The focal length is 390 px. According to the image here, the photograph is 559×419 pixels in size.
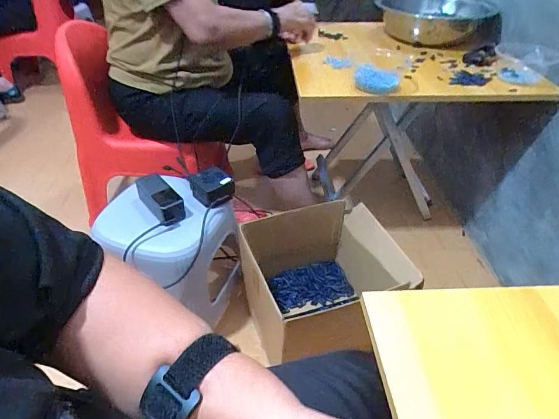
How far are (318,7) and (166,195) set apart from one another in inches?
55.22

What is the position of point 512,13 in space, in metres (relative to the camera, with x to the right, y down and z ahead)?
(0.601, -0.505, 1.025)

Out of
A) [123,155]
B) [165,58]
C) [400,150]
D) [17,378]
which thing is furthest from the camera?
[400,150]

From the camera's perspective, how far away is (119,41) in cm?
100.2

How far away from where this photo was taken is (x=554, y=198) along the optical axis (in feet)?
3.067

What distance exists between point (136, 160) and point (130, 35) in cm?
32.2

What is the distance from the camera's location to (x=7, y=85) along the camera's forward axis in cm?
190.8

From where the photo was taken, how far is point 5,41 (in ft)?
6.384

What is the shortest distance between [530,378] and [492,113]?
3.001ft

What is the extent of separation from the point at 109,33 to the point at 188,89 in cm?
25.4

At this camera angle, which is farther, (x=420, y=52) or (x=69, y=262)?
(x=420, y=52)

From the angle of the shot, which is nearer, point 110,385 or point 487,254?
point 110,385

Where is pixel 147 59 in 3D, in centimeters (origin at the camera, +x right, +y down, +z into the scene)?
(-31.8, -35.8, 92.6)

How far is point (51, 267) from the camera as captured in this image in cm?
25.3

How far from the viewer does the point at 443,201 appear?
1.267 metres

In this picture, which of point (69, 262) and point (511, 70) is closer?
point (69, 262)

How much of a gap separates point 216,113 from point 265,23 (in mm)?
278

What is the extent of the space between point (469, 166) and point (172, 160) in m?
0.884

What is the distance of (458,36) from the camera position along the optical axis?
1.100 meters

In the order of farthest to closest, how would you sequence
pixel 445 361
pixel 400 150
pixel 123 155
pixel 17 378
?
pixel 400 150 → pixel 123 155 → pixel 445 361 → pixel 17 378

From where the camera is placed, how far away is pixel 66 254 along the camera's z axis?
0.259m

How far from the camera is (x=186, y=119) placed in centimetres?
110.1

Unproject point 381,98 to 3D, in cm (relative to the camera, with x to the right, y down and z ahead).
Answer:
(23.0, -25.1, 88.3)
